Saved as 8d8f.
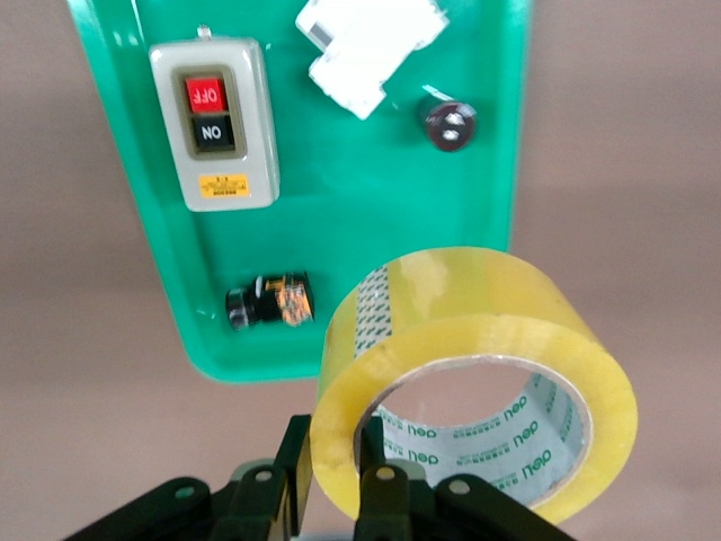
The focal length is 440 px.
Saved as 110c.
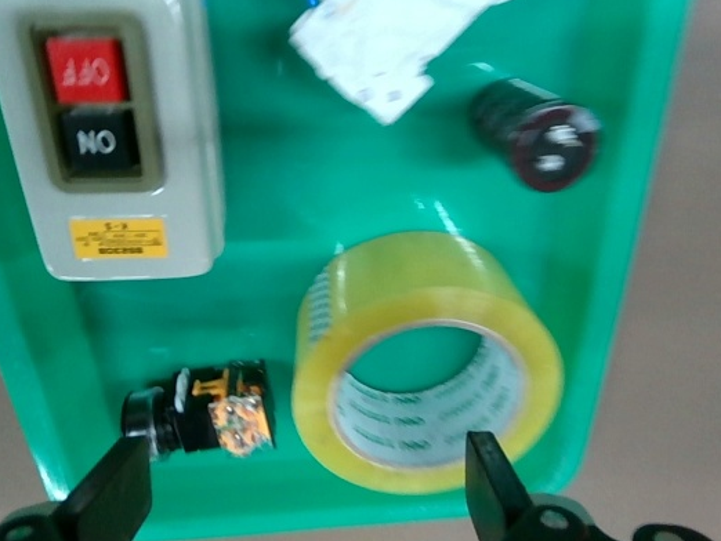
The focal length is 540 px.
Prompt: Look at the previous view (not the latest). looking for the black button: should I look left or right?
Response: left

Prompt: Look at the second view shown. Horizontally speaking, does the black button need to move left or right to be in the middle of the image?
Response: left

